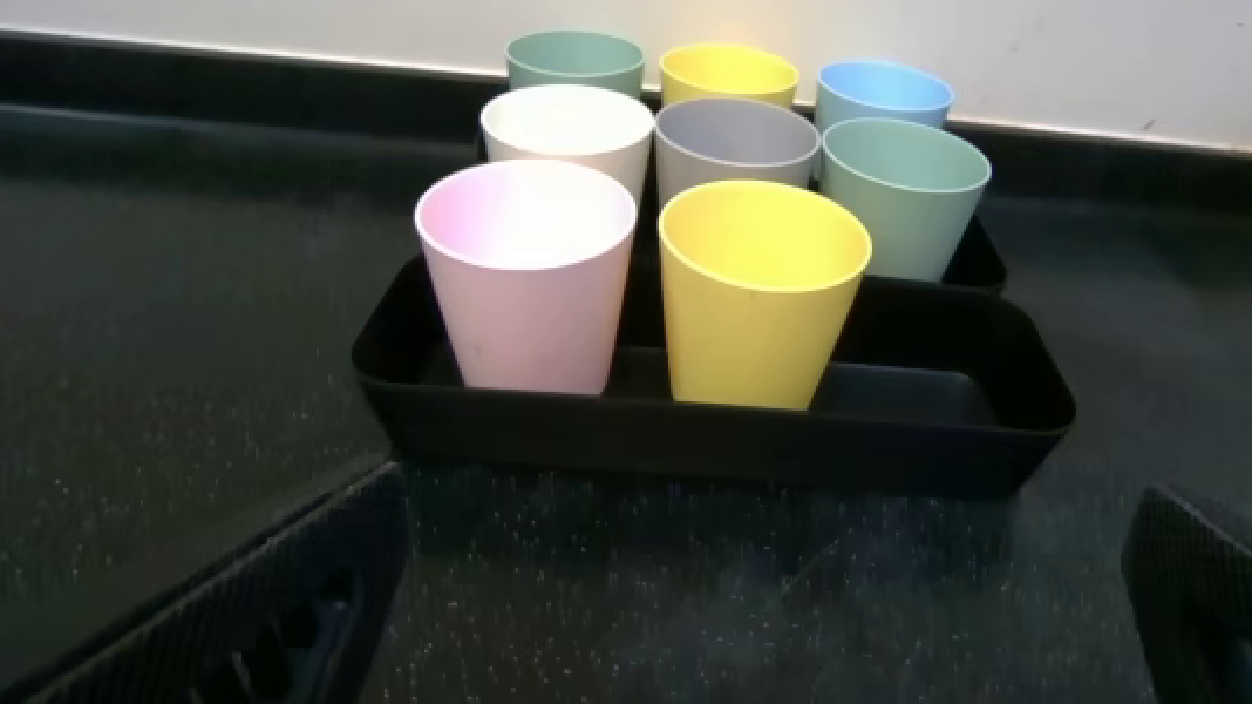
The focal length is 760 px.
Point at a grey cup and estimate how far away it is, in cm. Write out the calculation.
Pixel: (730, 139)
Edge pixels: (656, 155), (817, 134)
Size in pixels = √((817 - 656)² + (155 - 134)²) = 162 px
True size ≈ 7.7 cm
Distance = focal length × true size / size in pixels = 760 × 7.7 / 162 = 36.1 cm
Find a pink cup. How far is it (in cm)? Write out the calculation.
Pixel: (521, 221)
Edge pixels: (515, 387), (529, 160)
Size in pixels = √((529 - 515)² + (387 - 160)²) = 227 px
True size ≈ 8.7 cm
Distance = focal length × true size / size in pixels = 760 × 8.7 / 227 = 29.1 cm
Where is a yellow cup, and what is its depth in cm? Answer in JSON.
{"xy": [767, 254], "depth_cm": 31.3}
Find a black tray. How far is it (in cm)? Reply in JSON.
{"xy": [948, 388], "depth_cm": 34.7}
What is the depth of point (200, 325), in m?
0.333
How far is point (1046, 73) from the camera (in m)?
0.530
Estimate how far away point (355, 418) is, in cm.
29.7
